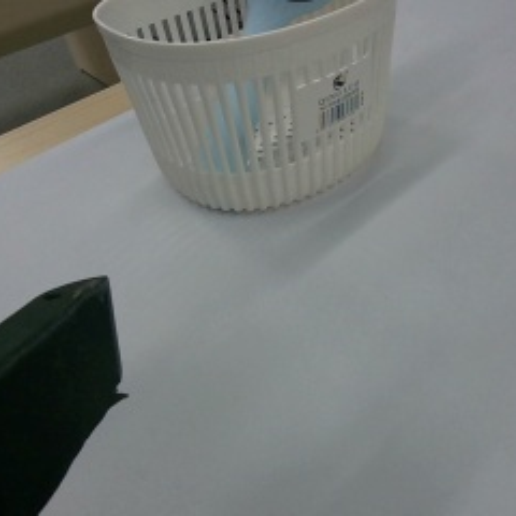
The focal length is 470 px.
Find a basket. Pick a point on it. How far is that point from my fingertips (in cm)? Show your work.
Where the fingertips would meet: at (347, 289), depth ~ 11.4 cm
Basket: at (261, 119), depth ~ 22.1 cm
Ahead = object depth - fingertip depth = 22.1 - 11.4 = 10.7 cm
Right of the fingertips ~ -3.2 cm
Down from the fingertips ~ -7.4 cm
Straight-line distance = sqrt(ahead**2 + right**2 + down**2) = sqrt(10.7**2 + (-3.2)**2 + (-7.4)**2) = 13.4 cm
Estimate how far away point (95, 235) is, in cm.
27.5
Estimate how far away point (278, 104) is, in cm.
21.7
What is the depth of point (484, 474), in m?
0.170
